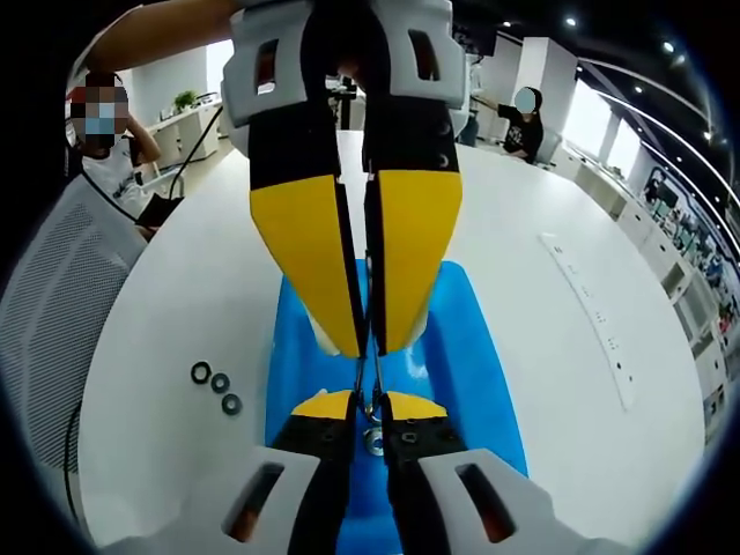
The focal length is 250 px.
depth at the spot at pixel column 429, row 328: 19 cm
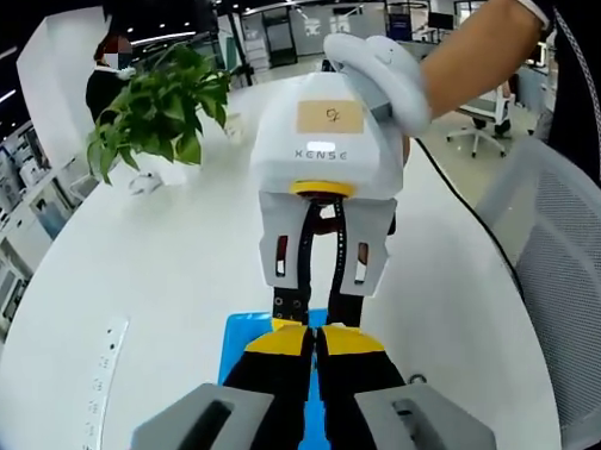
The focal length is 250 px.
depth at the spot at pixel column 265, row 57: 532 cm
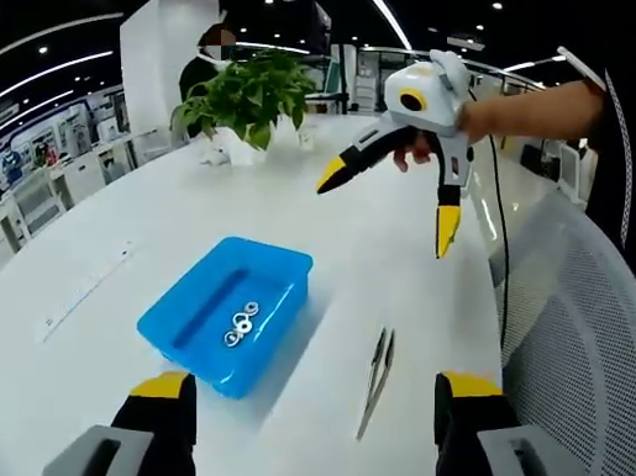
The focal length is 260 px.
depth at the spot at pixel column 411, row 332: 26 cm
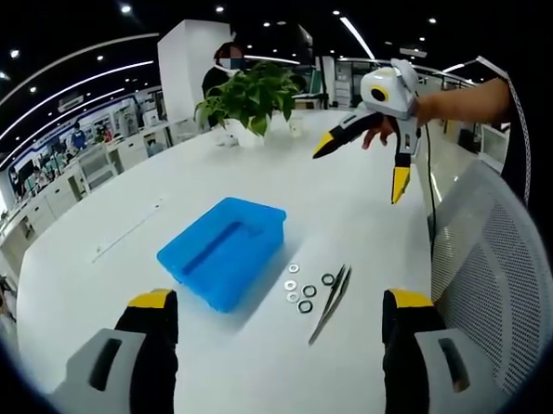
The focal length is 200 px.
depth at the spot at pixel column 433, row 104: 21 cm
